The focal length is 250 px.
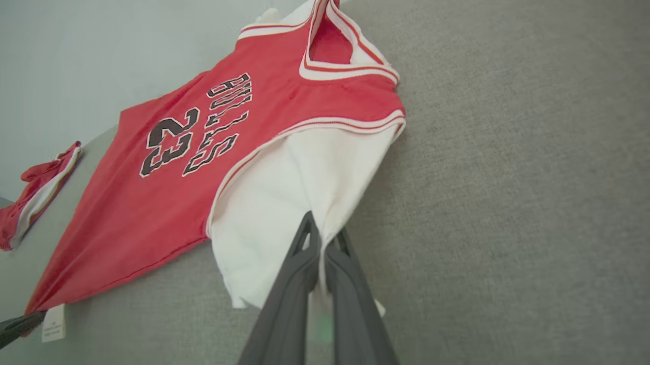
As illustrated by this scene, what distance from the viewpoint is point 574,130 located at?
13.6cm

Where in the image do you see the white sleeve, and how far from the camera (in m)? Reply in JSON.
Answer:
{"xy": [284, 192], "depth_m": 0.141}

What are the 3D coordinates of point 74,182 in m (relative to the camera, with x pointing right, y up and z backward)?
(-0.400, -0.001, -0.390)

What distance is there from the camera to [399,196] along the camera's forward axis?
6.19 inches

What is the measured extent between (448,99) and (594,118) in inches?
3.22

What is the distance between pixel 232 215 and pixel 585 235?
0.620 ft

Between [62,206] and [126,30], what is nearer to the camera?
[62,206]

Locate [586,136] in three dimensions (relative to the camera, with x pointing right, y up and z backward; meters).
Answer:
(0.148, 0.026, -0.132)

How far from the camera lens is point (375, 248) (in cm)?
15.0

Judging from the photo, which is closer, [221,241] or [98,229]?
[221,241]

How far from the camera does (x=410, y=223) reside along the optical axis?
0.148 meters

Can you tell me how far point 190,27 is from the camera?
1.727 feet

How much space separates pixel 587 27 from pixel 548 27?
0.024m

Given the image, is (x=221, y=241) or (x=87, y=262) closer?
(x=221, y=241)

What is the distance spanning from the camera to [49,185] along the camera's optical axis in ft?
1.323

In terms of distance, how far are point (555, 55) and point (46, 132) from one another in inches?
47.25

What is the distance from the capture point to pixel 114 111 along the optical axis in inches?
27.48

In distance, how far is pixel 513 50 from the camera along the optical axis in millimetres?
176
